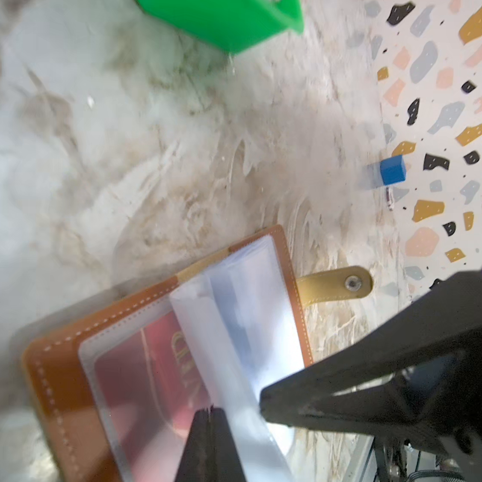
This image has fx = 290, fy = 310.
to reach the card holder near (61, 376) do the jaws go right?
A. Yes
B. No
B

